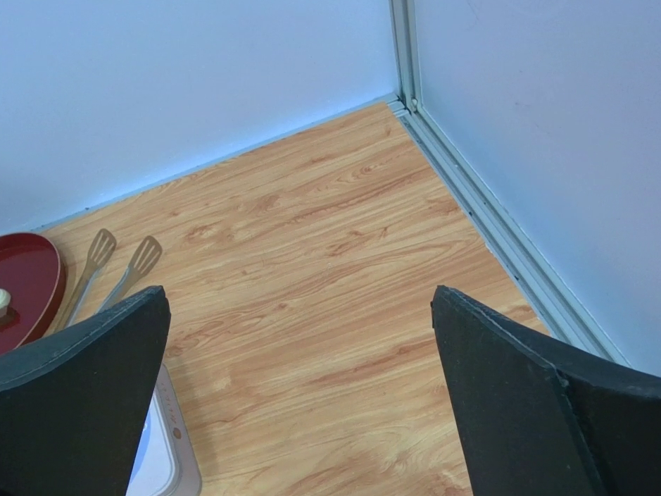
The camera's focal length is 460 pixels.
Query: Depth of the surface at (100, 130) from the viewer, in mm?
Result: about 711mm
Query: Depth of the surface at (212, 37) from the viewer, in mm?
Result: about 664mm
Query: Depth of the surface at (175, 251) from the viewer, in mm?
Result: about 672mm
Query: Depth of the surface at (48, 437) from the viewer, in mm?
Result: about 77mm
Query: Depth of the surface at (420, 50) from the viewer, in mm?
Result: about 737mm
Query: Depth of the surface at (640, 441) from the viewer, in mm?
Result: about 60mm
